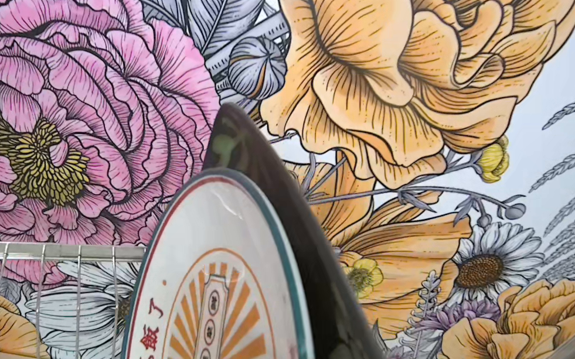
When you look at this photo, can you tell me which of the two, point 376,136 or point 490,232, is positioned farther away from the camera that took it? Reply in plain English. Point 490,232 is more distant.
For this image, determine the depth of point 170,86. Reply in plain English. Roughly 13.6 inches from the viewpoint.
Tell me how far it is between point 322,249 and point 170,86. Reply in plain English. Around 11.3 inches.
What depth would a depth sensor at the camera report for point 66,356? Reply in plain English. Point 66,356 sits about 19.8 inches away.
